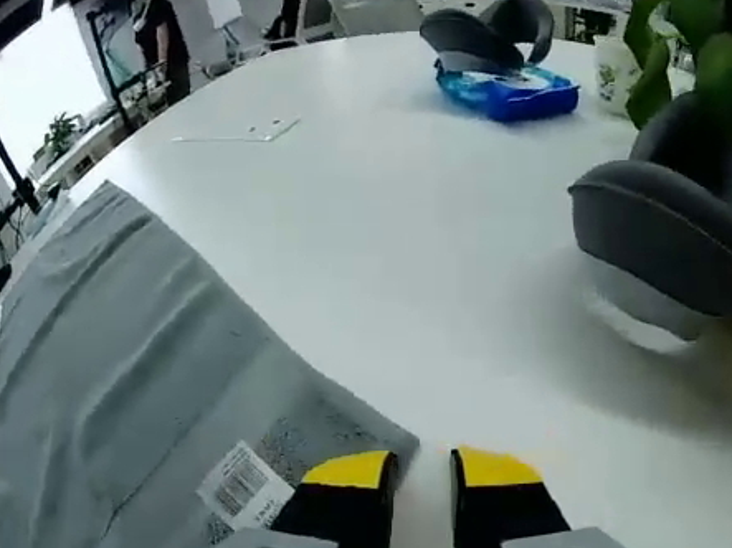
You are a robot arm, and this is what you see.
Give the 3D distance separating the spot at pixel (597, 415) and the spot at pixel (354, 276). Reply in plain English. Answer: My estimate is 14.1 cm.
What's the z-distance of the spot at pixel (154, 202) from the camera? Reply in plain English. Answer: Close to 35.2 cm.
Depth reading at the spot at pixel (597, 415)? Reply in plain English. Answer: About 11.0 cm from the camera.
